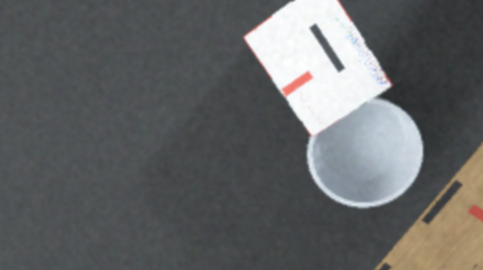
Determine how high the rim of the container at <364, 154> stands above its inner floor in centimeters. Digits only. 4.5
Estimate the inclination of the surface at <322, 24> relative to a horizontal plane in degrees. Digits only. 0
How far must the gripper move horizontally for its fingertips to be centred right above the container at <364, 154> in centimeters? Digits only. 7.3
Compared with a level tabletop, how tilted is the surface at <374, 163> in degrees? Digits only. 0
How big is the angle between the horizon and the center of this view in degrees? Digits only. 74
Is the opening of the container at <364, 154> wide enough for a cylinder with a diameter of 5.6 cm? yes
